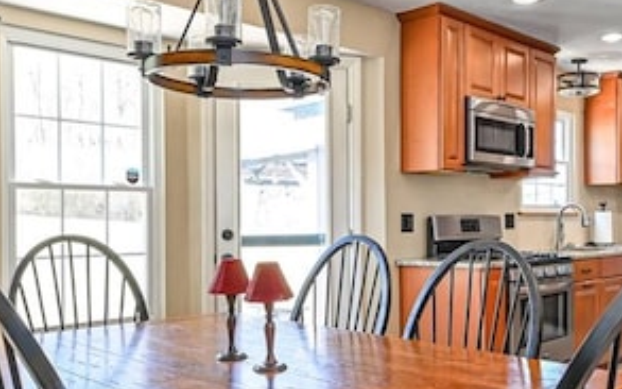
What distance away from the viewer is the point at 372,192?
13.3 ft

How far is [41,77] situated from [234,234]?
1085mm

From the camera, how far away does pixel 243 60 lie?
5.30 feet

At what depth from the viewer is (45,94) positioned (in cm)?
332

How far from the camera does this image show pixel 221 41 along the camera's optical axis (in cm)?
162

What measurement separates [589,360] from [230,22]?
1107mm

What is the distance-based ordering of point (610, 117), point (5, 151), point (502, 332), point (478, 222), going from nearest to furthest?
point (5, 151) → point (502, 332) → point (478, 222) → point (610, 117)

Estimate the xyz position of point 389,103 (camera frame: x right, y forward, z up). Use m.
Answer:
(0.46, 4.07, 0.51)

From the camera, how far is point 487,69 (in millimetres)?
4212

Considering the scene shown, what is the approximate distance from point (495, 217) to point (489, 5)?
4.93ft

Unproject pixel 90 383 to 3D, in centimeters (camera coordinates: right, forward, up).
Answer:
(-49, 164, -43)

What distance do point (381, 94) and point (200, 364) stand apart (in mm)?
2523

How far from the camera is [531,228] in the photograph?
17.4 ft

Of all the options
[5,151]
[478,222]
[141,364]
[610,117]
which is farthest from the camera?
[610,117]

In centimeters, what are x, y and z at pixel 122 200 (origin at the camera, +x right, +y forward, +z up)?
(-87, 346, -4)

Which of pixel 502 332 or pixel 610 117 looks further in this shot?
pixel 610 117

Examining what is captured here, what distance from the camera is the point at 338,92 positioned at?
159 inches

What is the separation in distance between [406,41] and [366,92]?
1.25 ft

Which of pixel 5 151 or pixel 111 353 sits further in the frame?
pixel 5 151

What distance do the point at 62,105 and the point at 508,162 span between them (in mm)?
2484

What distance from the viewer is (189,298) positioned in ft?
11.8

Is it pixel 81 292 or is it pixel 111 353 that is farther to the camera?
pixel 81 292

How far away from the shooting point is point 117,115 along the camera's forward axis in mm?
3515
